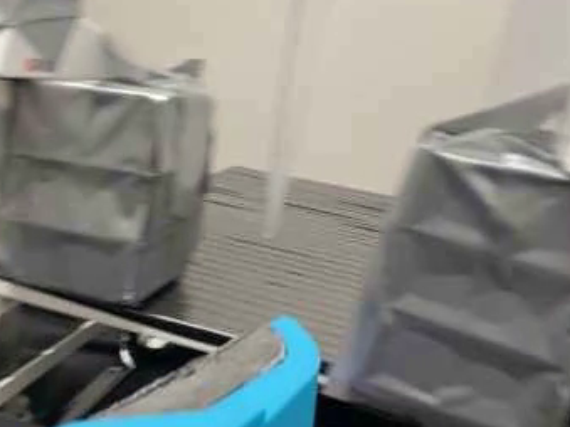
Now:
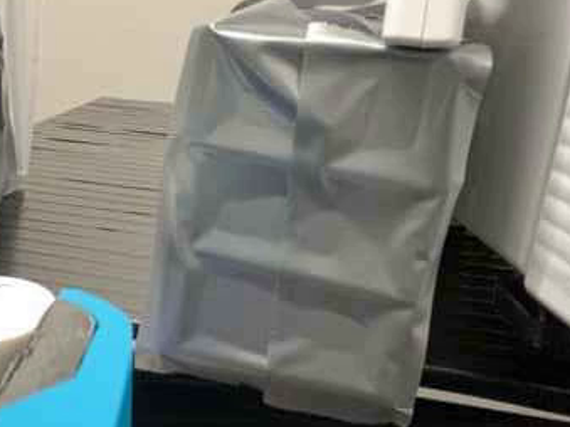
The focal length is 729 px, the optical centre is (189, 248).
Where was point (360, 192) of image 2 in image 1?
[532, 280]
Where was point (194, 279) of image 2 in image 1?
[386, 330]
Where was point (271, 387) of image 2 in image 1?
[434, 422]
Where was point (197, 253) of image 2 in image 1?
[394, 310]
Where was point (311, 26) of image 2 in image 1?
[511, 156]
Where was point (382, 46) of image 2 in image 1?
[566, 177]
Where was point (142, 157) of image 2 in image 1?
[283, 224]
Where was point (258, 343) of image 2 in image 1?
[430, 386]
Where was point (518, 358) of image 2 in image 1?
out of view
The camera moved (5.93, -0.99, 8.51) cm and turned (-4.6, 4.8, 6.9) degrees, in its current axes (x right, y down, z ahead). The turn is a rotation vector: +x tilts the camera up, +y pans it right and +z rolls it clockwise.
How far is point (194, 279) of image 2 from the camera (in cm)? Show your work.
Same point in image 1: (386, 330)
Lens distortion: small
Corrected for the turn = (386, 330) rotated by (4.6, -4.8, -6.9) degrees = (326, 250)
Disparity in x = 326 - 194 = 132 px
Pixels from centre = 326 - 189 = 137 px
Depth = (focal length × move right - pixels from centre × move ahead) / disparity = (729 × 5.93 - 137 × 8.51) / 132 = (4322.97 - 1165.87) / 132 = 3157.1 / 132 = 23.9 cm
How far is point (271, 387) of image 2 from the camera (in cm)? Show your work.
Same point in image 1: (434, 422)
Lens distortion: small
Corrected for the turn = (434, 422) rotated by (4.6, -4.8, -6.9) degrees = (380, 332)
Disparity in x = 380 - 271 = 109 px
Pixels from centre = 380 - 189 = 191 px
Depth = (focal length × move right - pixels from centre × move ahead) / disparity = (729 × 5.93 - 191 × 8.51) / 109 = (4322.97 - 1625.41) / 109 = 2697.56 / 109 = 24.7 cm
